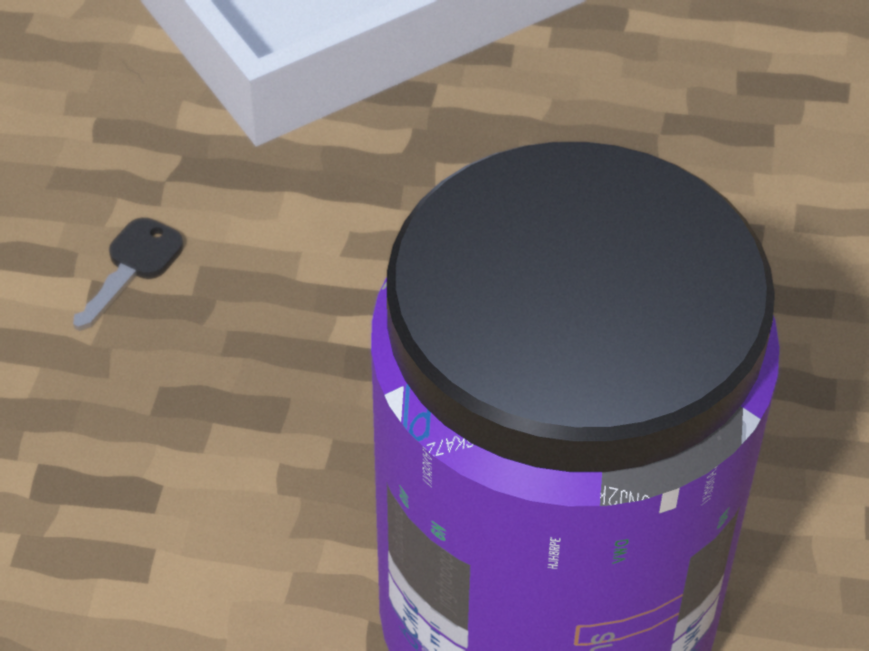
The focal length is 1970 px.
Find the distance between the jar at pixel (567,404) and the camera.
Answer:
391 millimetres.
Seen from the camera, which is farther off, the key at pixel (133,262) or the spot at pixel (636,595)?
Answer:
The key at pixel (133,262).
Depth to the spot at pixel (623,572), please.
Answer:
422 millimetres.
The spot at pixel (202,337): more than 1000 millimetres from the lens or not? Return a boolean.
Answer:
False
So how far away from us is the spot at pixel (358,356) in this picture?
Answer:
572 millimetres.
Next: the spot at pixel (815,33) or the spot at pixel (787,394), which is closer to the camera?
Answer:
The spot at pixel (787,394).
